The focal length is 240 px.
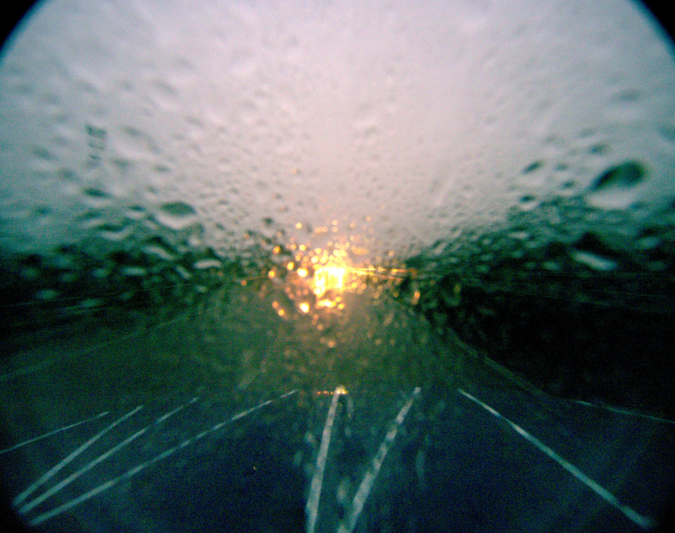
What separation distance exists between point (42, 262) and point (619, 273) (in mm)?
37104

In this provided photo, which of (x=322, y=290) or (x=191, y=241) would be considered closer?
(x=322, y=290)

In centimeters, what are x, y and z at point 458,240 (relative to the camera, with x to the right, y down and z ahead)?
(1972, -468, 3901)

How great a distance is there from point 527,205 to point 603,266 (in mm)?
12330

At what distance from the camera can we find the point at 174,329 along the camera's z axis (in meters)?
6.91

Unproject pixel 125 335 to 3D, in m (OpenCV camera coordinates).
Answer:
(-5.76, 1.78, 6.41)

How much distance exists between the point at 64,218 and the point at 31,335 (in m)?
10.6

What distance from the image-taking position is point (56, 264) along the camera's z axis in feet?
45.5

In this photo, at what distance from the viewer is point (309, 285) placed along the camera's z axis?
823 inches

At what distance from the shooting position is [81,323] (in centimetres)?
814

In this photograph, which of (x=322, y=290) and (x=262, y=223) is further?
(x=262, y=223)

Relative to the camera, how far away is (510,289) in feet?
16.5

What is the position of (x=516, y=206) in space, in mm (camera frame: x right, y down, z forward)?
(21874, -7733, 29245)

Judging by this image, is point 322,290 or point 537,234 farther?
point 537,234

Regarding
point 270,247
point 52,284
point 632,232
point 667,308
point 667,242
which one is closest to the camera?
point 667,308

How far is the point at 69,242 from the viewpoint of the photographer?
13.9 metres

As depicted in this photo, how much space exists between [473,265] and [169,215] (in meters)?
40.2

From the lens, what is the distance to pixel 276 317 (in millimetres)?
7920

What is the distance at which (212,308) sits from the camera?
10.6m

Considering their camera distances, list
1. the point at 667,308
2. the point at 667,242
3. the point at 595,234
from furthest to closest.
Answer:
the point at 595,234 → the point at 667,242 → the point at 667,308

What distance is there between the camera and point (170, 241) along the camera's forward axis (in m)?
22.6

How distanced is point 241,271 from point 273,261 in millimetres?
8202

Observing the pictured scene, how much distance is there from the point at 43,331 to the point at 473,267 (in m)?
40.2
